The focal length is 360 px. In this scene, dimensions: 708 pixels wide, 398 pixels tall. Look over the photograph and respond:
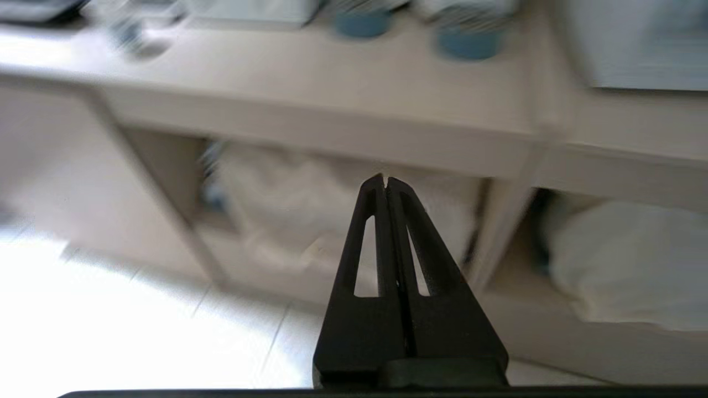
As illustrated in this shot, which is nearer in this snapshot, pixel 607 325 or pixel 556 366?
pixel 607 325

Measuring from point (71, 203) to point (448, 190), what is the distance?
3.722 ft

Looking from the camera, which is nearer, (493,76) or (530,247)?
(493,76)

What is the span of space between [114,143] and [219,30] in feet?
1.14

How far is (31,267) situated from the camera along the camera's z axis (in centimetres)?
142.8

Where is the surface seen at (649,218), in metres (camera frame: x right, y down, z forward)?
(0.569, 0.039, 0.691)

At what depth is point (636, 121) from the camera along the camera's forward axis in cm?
51.4

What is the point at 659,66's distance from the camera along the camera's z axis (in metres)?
0.51

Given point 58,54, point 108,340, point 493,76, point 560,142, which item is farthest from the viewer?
point 108,340

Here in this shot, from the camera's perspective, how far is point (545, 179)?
0.56 m

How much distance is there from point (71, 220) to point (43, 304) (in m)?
0.39

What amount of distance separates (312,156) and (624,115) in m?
0.62

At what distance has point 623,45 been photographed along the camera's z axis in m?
0.50

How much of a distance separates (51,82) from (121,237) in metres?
0.64

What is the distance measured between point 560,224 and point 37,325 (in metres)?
1.73

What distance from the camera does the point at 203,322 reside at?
1259 millimetres

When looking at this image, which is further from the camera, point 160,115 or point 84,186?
point 84,186

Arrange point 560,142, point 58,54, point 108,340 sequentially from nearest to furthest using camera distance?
point 560,142, point 58,54, point 108,340

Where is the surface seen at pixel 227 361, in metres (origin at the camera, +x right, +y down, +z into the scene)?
(-0.420, 0.539, 1.173)

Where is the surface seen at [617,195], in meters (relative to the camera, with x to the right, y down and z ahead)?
(0.396, -0.003, 0.541)

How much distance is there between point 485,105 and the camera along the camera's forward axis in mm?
551

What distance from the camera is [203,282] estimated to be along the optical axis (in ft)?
4.32

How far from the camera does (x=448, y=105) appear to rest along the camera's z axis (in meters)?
0.56
